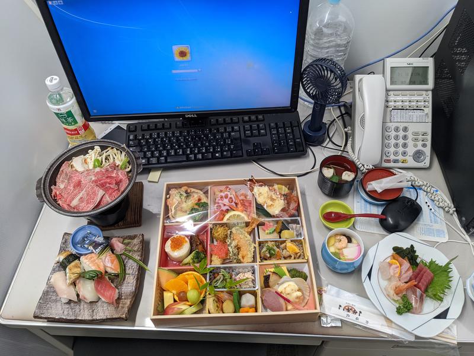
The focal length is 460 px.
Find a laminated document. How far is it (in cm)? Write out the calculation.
Position in the image: (419, 227)
Edge pixels: (354, 209), (445, 223)
Size in pixels = √((445 − 354)² + (223 − 209)²) = 92 px
Actual size ≈ 19.3 cm
Distance = focal length × actual size ÷ size in pixels = 460 × 19.3 ÷ 92 = 96.5 cm
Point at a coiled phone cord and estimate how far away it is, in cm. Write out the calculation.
Position in the image: (410, 178)
Edge pixels: (347, 148), (455, 208)
Size in pixels = √((455 − 347)² + (208 − 148)²) = 124 px
Actual size ≈ 26.6 cm
Distance = focal length × actual size ÷ size in pixels = 460 × 26.6 ÷ 124 = 98.7 cm
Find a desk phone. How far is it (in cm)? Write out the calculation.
Position in the image: (394, 114)
Edge pixels: (385, 166), (404, 58)
Size in pixels = √((404 − 385)² + (166 − 58)²) = 110 px
Actual size ≈ 24.3 cm
Distance = focal length × actual size ÷ size in pixels = 460 × 24.3 ÷ 110 = 101.6 cm
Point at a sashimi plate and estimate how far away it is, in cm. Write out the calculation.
Position in the image: (431, 308)
Edge pixels: (371, 248), (450, 324)
Size in pixels = √((450 − 371)² + (324 − 248)²) = 110 px
Actual size ≈ 20.3 cm
Distance = focal length × actual size ÷ size in pixels = 460 × 20.3 ÷ 110 = 84.9 cm
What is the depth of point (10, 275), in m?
0.91
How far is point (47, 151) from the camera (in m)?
1.04
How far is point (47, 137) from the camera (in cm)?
104.5
